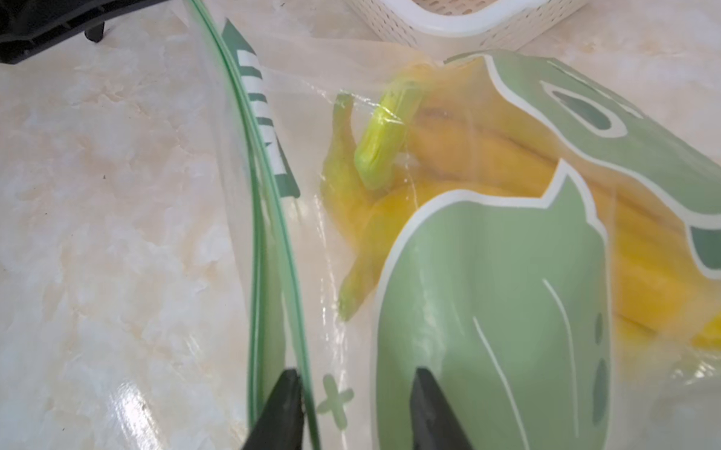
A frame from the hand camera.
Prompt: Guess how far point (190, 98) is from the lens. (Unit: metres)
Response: 0.358 metres.

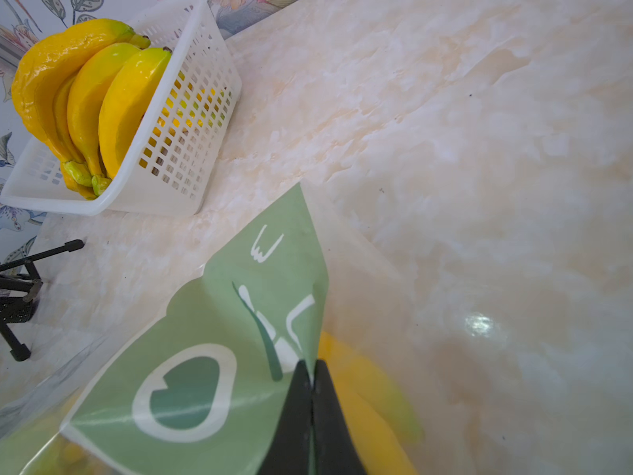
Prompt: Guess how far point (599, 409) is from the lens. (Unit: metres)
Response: 0.130 metres.

